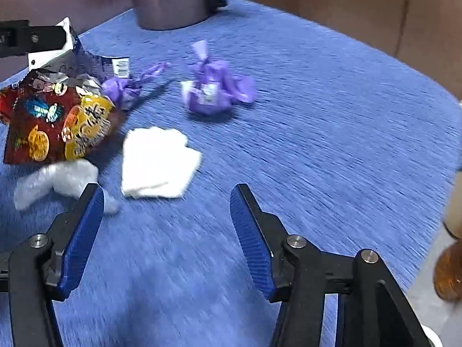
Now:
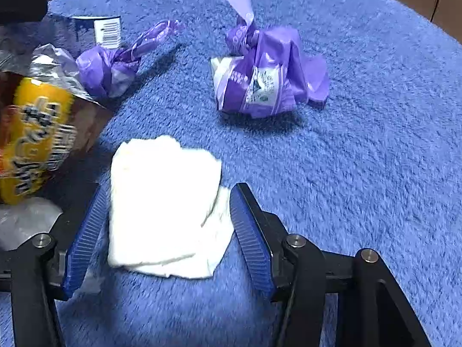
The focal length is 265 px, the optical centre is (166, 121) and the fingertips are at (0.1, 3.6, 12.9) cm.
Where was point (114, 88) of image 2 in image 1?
[124, 104]
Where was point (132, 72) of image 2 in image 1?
[136, 95]
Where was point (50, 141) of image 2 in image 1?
[97, 127]
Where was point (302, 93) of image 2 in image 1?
[232, 96]
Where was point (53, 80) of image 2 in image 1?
[98, 95]
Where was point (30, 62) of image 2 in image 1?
[81, 82]
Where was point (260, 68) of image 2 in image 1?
[205, 84]
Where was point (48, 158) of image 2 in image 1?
[94, 137]
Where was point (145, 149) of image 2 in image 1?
[144, 132]
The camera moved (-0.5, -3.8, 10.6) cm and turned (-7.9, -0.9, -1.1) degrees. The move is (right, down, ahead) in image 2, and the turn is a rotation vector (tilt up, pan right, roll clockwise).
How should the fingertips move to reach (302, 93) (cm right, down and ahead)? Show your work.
Match in image 1: (232, 96)
Lens distortion: too large to triangulate
Estimated depth: about 12.1 cm
Right of the camera: about 6.8 cm
Down from the camera: about -1.4 cm
From the fingertips = (right, down, depth) - fingertips = (6.8, -1.4, 12.1) - (0.1, 3.6, 12.9) = (6.7, -5.0, -0.8) cm
Would the fingertips close on that exact spot? no
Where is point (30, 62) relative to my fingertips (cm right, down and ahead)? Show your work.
Match in image 1: (81, 82)
Lens distortion: too large to triangulate
Estimated depth: about 12.3 cm
Right of the camera: about -7.2 cm
Down from the camera: about -3.1 cm
From the fingertips = (right, down, depth) - fingertips = (-7.2, -3.1, 12.3) - (0.1, 3.6, 12.9) = (-7.3, -6.7, -0.6) cm
Would the fingertips close on that exact spot? no
